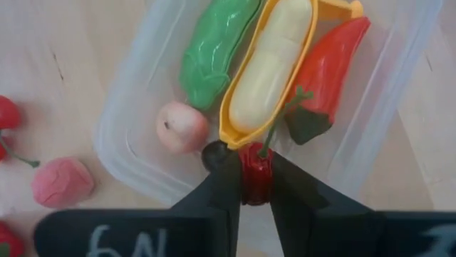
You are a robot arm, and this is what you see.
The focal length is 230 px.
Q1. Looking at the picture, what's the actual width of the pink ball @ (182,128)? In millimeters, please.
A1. 32 mm

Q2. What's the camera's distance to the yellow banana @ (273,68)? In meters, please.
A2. 0.134 m

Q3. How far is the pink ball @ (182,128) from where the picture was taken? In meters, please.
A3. 0.132 m

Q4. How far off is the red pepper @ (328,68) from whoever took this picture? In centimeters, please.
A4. 14.0 cm

